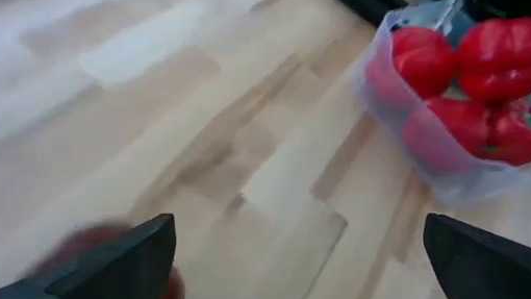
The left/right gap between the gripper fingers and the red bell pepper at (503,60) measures 19.7 cm to the right.
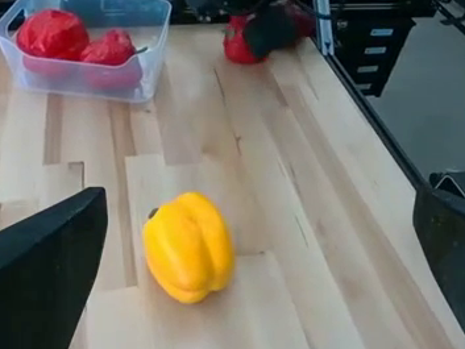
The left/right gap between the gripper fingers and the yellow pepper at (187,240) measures 4.0 cm to the left.
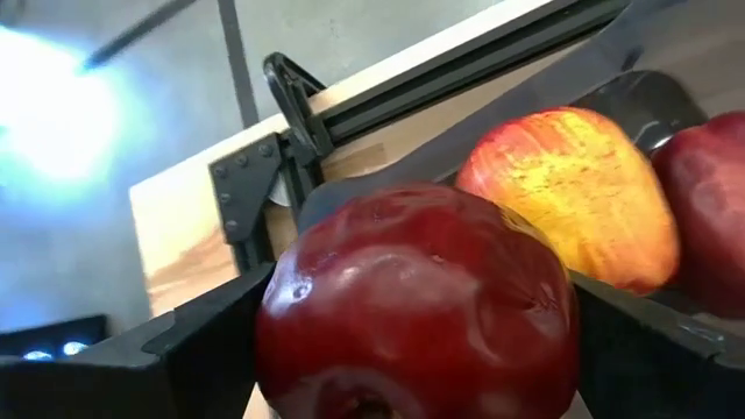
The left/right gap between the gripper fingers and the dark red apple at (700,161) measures 11.2 cm to the right.
